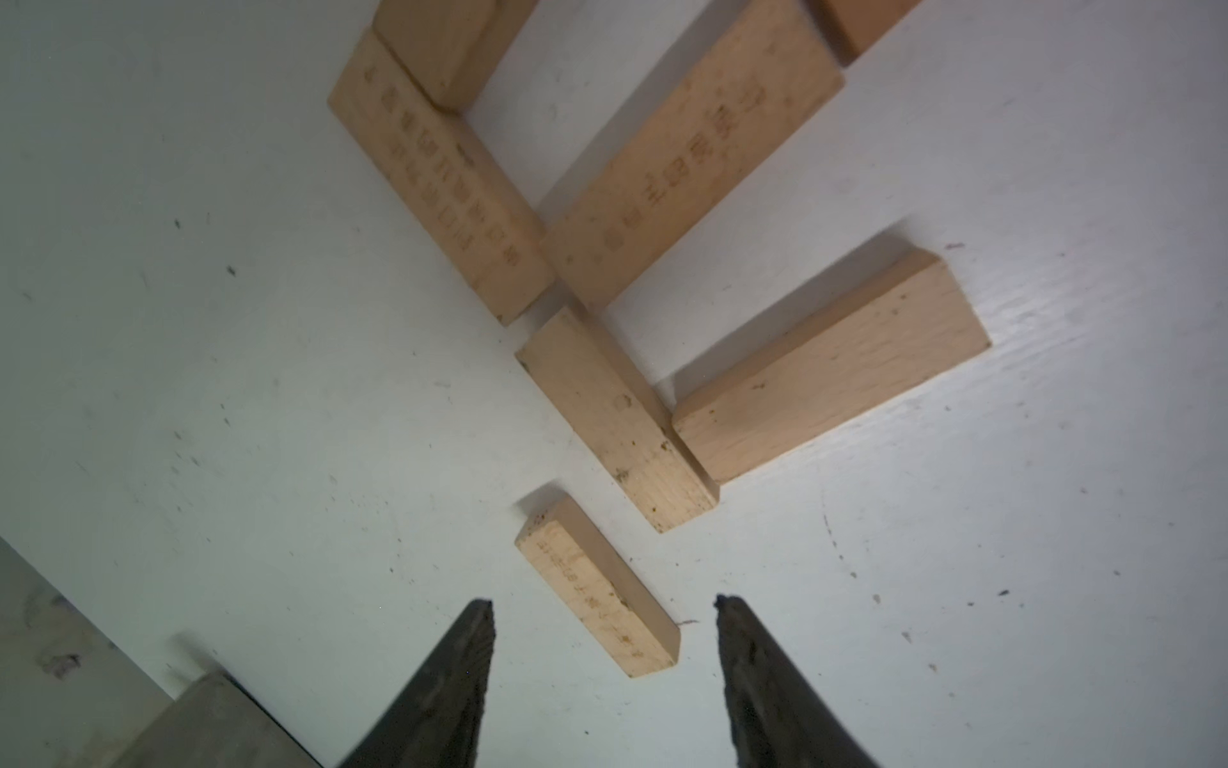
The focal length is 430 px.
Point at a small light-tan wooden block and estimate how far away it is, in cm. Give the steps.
Position in the image: (902, 329)
Edges: (798, 325), (852, 417)
Size in pixels = √((852 − 798)² + (417 − 325)²) = 107 px
True size ≈ 2.7 cm
Depth = focal length × true size / size in pixels = 430 × 2.7 / 107 = 10.9 cm
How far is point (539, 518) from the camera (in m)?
0.165
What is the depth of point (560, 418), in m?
0.154
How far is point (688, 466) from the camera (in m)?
0.132
